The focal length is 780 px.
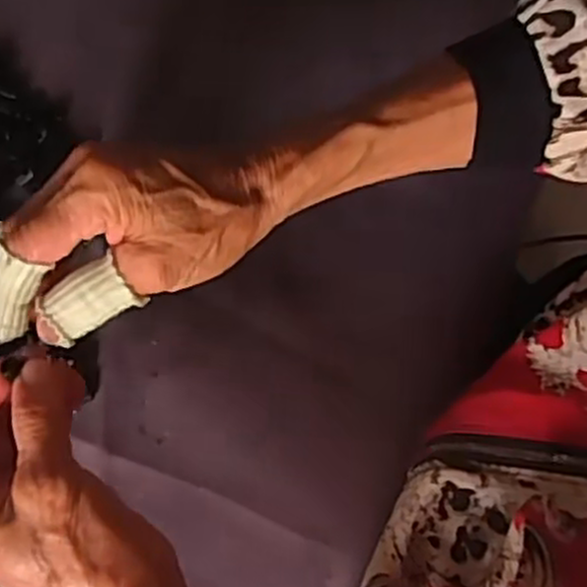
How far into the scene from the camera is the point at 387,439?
427 mm

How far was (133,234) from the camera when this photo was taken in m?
0.292

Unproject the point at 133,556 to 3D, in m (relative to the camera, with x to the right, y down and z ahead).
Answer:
(-0.059, 0.098, 0.279)

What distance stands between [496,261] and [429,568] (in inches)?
6.82

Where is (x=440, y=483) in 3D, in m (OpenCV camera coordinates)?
(0.063, 0.085, 0.358)

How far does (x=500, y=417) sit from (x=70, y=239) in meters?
0.211

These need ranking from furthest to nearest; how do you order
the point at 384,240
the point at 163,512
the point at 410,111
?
the point at 384,240
the point at 163,512
the point at 410,111

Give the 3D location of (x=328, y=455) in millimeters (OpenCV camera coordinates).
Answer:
(17, 86, 416)

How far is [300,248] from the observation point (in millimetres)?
432

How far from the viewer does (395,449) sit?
42.6cm

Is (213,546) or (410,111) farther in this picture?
(213,546)

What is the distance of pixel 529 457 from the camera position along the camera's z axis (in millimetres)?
372

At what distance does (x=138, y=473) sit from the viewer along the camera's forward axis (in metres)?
0.388

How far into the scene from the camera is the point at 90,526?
0.271 meters

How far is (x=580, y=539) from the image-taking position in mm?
327

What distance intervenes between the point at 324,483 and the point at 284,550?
4.1 cm

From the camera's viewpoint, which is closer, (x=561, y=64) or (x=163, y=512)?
(x=561, y=64)

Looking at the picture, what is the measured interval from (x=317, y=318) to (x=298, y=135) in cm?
13.1

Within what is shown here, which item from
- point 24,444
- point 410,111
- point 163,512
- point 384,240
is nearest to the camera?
point 24,444

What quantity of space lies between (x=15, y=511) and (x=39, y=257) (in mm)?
95

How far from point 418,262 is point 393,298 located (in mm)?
24

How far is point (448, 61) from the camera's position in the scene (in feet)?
1.184

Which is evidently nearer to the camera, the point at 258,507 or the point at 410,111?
the point at 410,111
